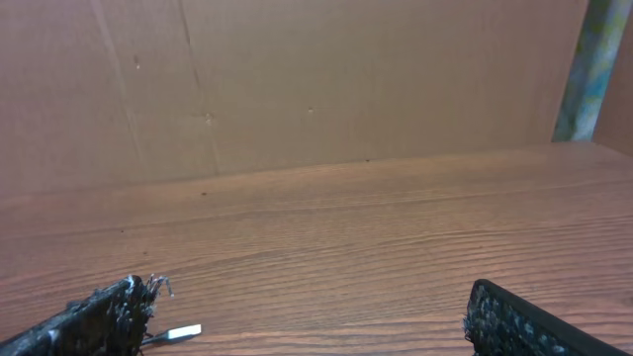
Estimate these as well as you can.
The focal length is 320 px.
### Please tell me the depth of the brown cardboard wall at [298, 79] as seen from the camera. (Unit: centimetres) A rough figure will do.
about 57 cm

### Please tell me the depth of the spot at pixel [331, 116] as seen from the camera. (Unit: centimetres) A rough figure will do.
about 60 cm

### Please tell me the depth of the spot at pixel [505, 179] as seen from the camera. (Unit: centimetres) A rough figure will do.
about 52 cm

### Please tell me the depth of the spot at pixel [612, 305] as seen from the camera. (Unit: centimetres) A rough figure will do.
about 29 cm

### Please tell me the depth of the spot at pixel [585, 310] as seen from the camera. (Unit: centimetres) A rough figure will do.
about 29 cm

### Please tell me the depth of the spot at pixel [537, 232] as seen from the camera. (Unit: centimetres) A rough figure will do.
about 39 cm

